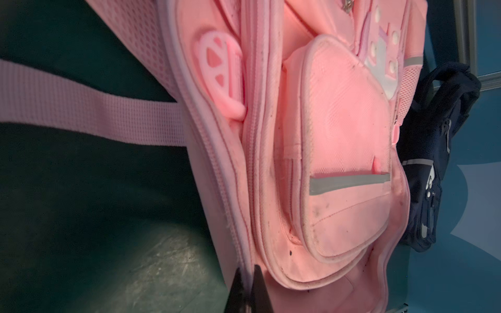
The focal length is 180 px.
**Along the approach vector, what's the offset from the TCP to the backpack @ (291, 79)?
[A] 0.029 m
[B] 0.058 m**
B

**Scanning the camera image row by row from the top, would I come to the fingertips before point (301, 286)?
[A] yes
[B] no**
A

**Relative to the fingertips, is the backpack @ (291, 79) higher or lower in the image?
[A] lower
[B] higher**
B

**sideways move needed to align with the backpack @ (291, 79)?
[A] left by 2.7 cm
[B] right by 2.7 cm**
B

